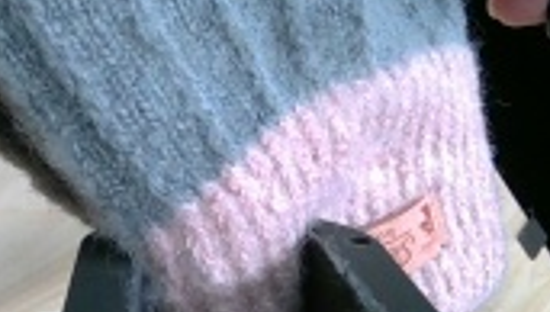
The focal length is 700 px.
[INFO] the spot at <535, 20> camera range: 7.3 inches
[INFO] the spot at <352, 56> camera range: 4.1 inches
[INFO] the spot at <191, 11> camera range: 3.5 inches
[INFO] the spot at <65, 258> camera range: 10.2 inches
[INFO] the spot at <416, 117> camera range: 5.0 inches
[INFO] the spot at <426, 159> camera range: 4.9 inches
